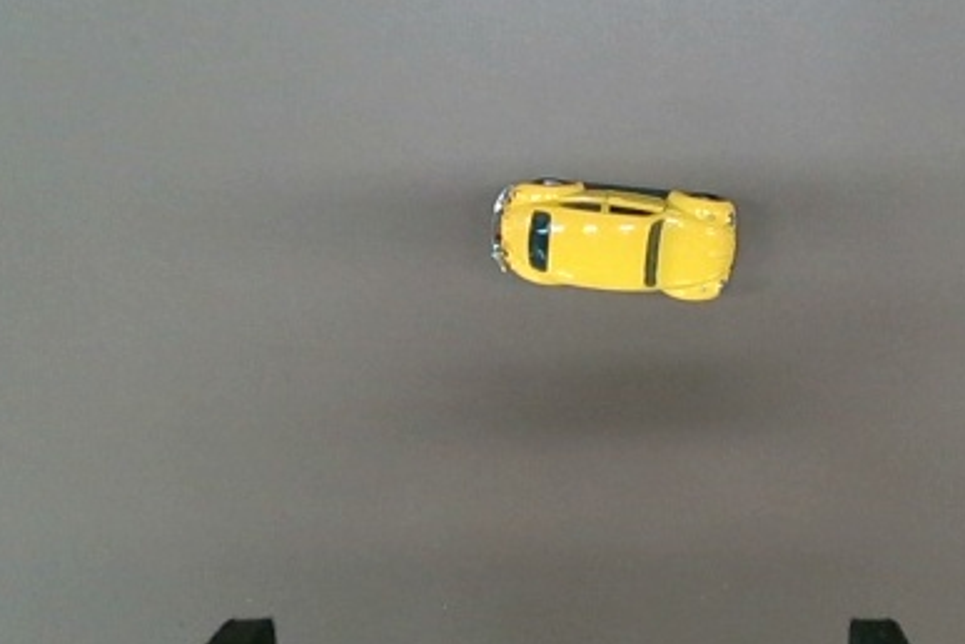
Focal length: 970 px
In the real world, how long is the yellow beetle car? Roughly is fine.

0.11 metres

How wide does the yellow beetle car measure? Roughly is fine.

0.05 metres

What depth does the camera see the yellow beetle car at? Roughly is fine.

0.42 metres

